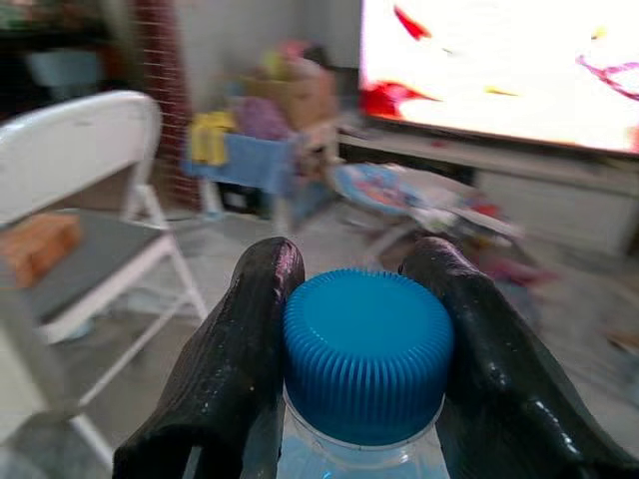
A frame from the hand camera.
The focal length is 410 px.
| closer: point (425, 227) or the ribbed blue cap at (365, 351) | ribbed blue cap at (365, 351) |
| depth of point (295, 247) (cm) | 9.4 |
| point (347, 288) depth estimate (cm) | 7.8 |
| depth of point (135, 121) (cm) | 81.2 |
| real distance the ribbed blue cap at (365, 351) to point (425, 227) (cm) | 121.4 |
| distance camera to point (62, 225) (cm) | 87.9 |
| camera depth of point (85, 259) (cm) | 86.9 |
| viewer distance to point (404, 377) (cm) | 6.2 |
